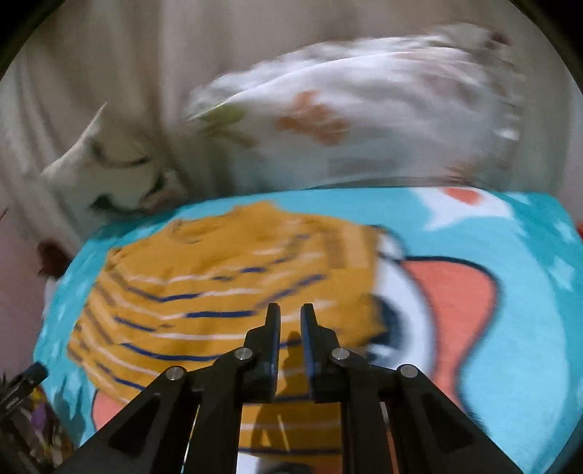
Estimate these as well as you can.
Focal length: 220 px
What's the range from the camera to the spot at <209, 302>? about 7.5 inches
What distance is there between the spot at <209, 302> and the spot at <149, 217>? about 14.2 inches
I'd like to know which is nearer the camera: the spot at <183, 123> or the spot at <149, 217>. the spot at <183, 123>
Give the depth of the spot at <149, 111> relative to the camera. about 11.6 inches
